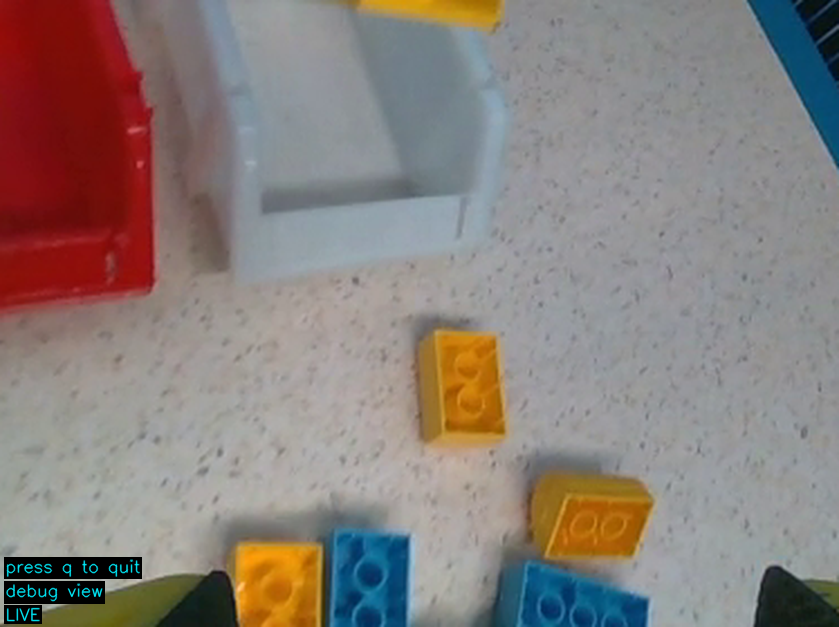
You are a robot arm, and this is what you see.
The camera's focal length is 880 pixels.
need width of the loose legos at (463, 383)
3.8 cm
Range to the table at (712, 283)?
51.3 cm
